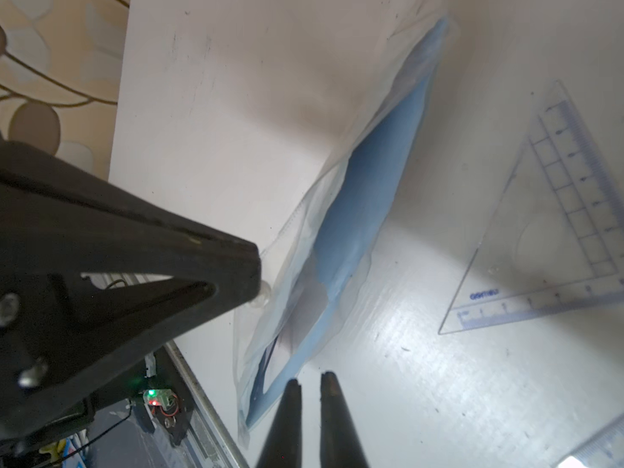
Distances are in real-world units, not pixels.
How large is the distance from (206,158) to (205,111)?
0.043 meters

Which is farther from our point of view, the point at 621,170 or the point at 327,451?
the point at 621,170

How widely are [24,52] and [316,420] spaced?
1.858 ft

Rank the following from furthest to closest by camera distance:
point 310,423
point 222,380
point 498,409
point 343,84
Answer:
point 222,380
point 310,423
point 343,84
point 498,409

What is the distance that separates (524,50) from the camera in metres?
0.120

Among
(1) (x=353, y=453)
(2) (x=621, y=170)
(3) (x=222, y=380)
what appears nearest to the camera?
(1) (x=353, y=453)

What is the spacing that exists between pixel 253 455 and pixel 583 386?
243 mm

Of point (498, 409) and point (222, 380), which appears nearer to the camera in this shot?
point (498, 409)

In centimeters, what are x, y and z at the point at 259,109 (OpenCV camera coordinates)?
(-4.2, -9.3, 22.6)

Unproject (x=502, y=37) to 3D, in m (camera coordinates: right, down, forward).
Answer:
(0.082, -0.079, 0.124)

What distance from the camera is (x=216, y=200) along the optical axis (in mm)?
264

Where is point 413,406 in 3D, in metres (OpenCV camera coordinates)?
(0.055, 0.087, 0.157)

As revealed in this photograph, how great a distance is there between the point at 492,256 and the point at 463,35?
0.095m

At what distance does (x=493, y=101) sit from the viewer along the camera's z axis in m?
0.128

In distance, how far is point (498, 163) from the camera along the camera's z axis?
0.128 metres

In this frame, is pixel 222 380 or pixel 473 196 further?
pixel 222 380

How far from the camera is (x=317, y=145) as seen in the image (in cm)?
19.0

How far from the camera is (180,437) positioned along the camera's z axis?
1.020ft

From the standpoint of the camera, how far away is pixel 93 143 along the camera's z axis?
0.489m

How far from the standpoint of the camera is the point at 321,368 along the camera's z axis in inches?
7.62

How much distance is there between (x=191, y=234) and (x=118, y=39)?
541mm

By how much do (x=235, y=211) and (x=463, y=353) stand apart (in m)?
0.188

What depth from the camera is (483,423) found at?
5.40 inches
